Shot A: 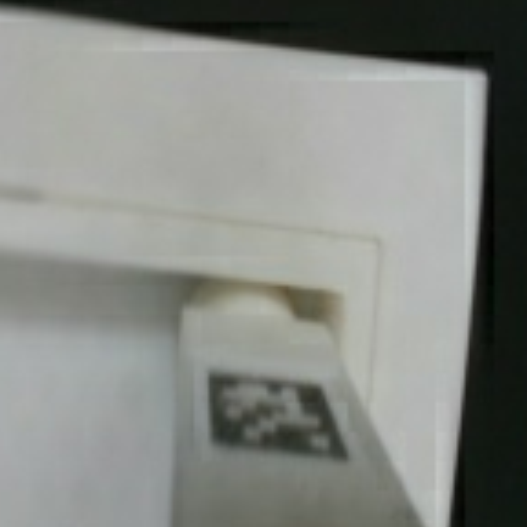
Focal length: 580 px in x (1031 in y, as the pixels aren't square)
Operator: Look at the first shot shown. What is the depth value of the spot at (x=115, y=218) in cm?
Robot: 11.6
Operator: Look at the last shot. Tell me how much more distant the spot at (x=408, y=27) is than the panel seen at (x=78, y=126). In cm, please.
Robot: 3.4
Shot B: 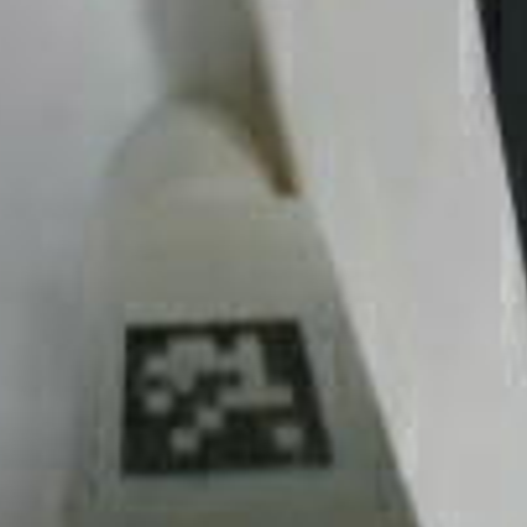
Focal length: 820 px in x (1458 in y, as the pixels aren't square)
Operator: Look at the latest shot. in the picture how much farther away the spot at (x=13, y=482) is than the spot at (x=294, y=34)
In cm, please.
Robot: 3.1
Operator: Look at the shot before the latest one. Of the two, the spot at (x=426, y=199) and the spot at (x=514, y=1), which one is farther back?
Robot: spot at (x=514, y=1)
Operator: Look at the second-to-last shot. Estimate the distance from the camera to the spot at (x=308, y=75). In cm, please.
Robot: 11.8
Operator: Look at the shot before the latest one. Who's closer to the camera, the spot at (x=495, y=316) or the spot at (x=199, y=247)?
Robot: spot at (x=199, y=247)
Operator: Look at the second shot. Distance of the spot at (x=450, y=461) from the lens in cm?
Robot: 13.2
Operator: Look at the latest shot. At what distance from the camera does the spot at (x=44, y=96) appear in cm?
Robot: 13.6
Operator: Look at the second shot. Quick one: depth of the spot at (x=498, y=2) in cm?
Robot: 15.1
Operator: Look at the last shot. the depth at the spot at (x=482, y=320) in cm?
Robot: 12.9
